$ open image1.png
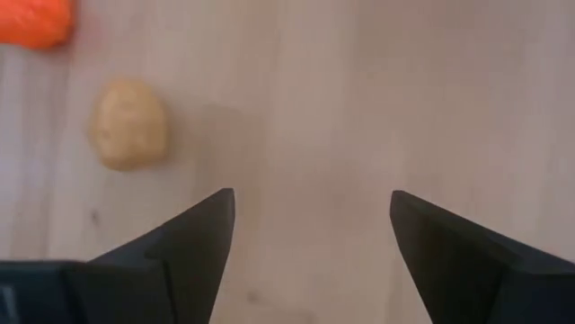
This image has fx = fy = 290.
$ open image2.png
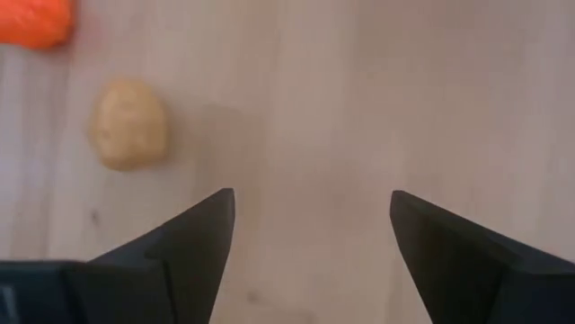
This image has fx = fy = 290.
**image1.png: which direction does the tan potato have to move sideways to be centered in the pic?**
right

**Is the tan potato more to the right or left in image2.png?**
left

